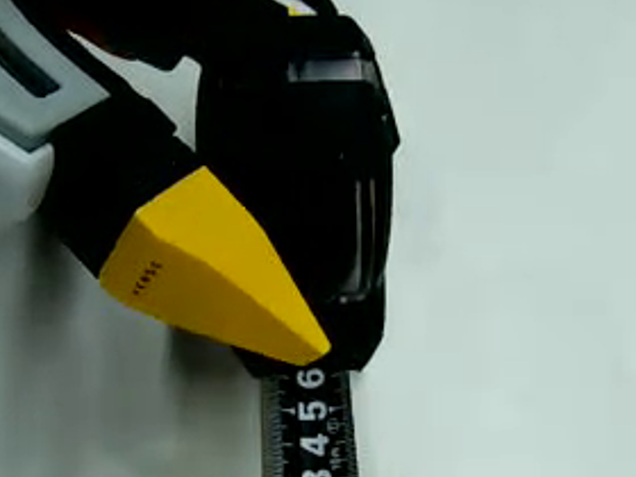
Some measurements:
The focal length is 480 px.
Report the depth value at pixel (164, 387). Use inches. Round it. 6
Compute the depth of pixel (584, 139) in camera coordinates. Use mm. 207
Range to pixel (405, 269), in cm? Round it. 17
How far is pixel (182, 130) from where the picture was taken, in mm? 225
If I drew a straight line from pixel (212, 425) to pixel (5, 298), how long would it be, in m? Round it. 0.11
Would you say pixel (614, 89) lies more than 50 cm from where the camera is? no
